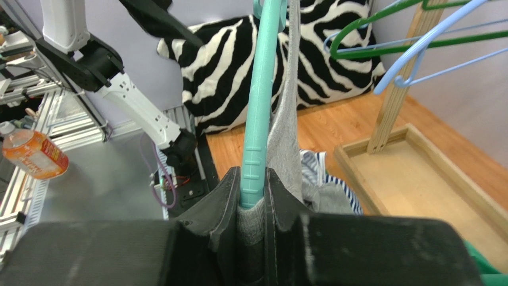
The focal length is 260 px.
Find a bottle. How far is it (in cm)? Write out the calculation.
Location: (35, 155)
Endpoints: (19, 167), (42, 133)
Size in pixels = sqrt((42 - 19)**2 + (167 - 133)**2) = 41 px
Actual size ~ 11.1 cm
Depth = focal length * actual size / size in pixels = 260 * 11.1 / 41 = 70.4 cm
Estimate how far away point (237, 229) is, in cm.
11.1
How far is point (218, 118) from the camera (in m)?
0.799
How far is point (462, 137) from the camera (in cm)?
73.6
